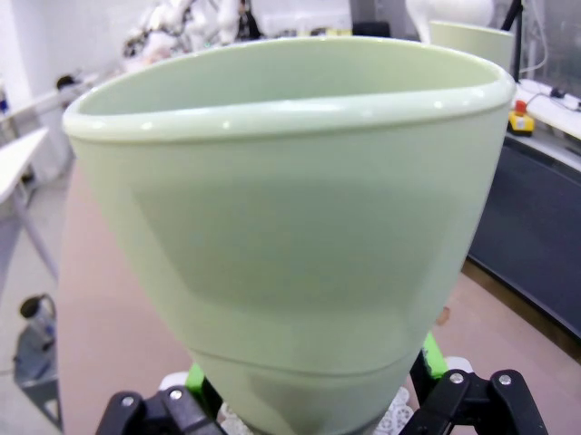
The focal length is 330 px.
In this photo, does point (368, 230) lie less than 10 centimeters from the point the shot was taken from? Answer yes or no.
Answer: Yes.
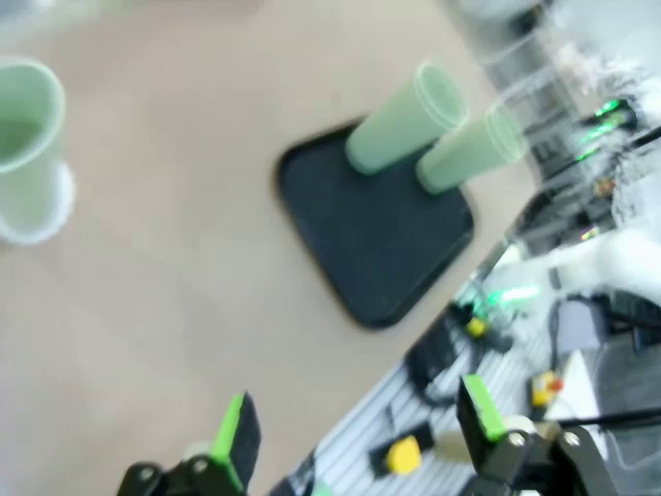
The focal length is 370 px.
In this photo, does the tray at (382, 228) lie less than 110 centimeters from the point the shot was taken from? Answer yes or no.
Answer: Yes.
